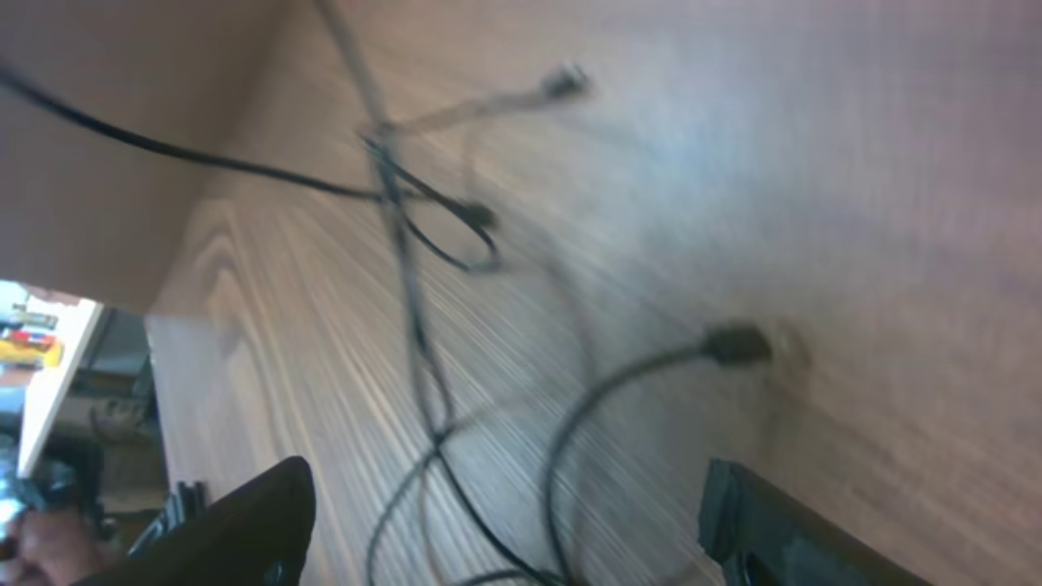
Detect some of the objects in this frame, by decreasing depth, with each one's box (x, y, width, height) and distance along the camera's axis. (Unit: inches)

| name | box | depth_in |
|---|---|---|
| black cable | [316, 0, 238, 586] | 14.8 |
| black cable | [361, 135, 139, 137] | 11.7 |
| black cable | [365, 431, 86, 155] | 10.8 |
| black cable | [541, 324, 231, 260] | 7.2 |

